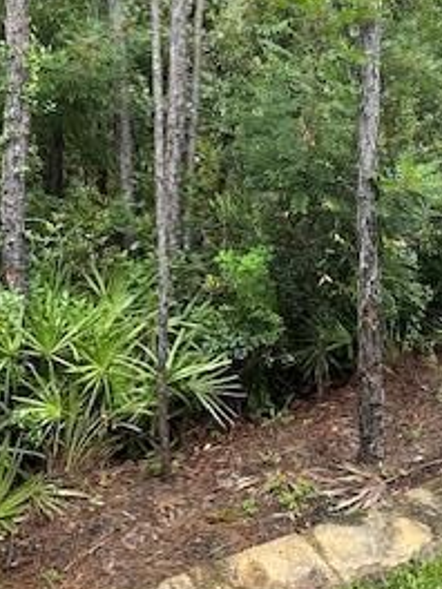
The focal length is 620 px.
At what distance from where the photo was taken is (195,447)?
3.36 metres

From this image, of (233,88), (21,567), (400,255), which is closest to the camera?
(21,567)

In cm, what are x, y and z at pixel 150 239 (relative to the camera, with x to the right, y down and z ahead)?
(-49, -41, 436)

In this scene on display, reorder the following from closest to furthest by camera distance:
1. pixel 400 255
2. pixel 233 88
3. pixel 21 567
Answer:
pixel 21 567
pixel 400 255
pixel 233 88

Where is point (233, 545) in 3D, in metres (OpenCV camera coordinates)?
(0.04, 0.86, 2.53)

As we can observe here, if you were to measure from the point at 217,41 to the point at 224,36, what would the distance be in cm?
7

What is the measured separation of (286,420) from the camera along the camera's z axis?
11.5 ft

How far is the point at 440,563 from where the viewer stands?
7.59 ft

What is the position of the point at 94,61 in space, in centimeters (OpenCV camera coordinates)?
(-90, -166, 416)

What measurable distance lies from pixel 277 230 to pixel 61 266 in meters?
1.42

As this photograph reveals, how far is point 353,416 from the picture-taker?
338 centimetres

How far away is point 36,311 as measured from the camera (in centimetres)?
332

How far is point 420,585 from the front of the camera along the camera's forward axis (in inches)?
87.5

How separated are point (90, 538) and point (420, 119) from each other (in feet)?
9.36

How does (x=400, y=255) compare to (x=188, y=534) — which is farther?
(x=400, y=255)

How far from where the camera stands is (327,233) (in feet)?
11.3

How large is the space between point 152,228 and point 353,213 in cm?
160

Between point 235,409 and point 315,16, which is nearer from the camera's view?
point 315,16

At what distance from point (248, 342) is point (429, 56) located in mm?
1962

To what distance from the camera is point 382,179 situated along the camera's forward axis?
2980 mm

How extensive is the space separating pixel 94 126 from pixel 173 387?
96.8 inches

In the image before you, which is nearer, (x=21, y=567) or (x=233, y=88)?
(x=21, y=567)

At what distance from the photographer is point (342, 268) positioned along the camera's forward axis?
352 centimetres
